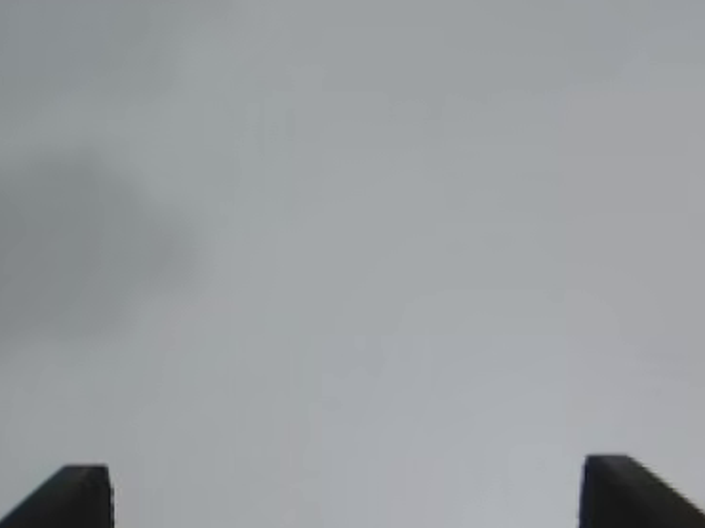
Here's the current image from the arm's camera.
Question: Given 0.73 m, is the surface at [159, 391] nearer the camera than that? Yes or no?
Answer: yes

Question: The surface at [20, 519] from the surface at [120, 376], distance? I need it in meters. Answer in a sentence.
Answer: Measured point to point, the surface at [20, 519] and the surface at [120, 376] are 0.248 m apart.

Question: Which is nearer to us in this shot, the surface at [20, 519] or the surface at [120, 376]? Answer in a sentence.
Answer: Looking at the surface at [20, 519] and the surface at [120, 376], the camera sits closer to the surface at [20, 519].

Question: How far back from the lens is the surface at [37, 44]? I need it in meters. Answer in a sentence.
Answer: The distance between the lens and the surface at [37, 44] is 0.340 m.

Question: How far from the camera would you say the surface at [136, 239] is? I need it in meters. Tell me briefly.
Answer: The scene depth at the surface at [136, 239] is 0.343 m.

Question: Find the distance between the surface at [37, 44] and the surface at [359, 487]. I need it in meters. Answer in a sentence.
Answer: The segment joining the surface at [37, 44] and the surface at [359, 487] has a length of 0.198 m.

